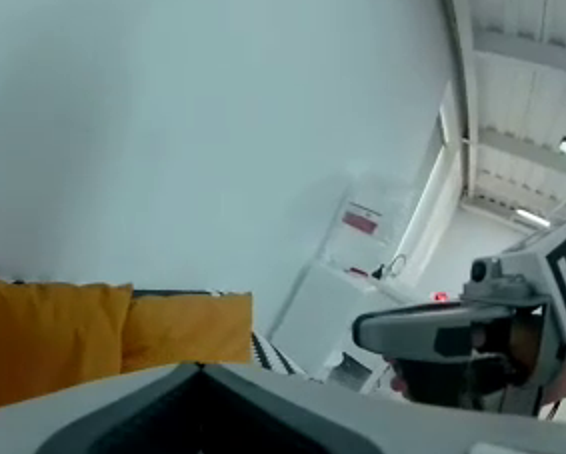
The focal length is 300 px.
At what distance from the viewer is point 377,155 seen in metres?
1.648

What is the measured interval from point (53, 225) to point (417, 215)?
3.604 meters

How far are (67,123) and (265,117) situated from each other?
57.1cm

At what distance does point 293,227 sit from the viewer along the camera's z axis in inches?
49.33

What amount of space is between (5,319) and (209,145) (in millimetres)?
616

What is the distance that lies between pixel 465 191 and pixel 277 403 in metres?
6.563

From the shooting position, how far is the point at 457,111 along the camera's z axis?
10.301ft

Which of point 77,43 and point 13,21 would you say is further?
point 77,43

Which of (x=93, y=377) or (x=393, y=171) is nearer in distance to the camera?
(x=93, y=377)

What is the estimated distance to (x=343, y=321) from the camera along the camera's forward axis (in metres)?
1.336

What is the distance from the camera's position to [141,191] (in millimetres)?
657

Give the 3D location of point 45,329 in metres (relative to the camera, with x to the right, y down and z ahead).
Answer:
(-0.381, 0.178, 0.383)

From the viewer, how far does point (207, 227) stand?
0.875 m

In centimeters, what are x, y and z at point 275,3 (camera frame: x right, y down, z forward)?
(0.9, -63.1, 74.6)

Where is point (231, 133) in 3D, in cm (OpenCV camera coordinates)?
(-13.7, -26.3, 80.8)

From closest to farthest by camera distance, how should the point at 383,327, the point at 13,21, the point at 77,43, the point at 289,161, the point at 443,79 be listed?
the point at 383,327 → the point at 13,21 → the point at 77,43 → the point at 289,161 → the point at 443,79

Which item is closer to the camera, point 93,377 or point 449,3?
point 93,377

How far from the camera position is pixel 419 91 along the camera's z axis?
6.120 feet

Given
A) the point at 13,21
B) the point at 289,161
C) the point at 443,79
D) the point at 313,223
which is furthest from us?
the point at 443,79

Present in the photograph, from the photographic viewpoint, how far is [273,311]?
142.7cm

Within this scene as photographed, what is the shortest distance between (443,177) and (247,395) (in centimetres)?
434.5

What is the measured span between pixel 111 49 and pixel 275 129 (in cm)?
56.0

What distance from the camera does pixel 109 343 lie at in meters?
0.486
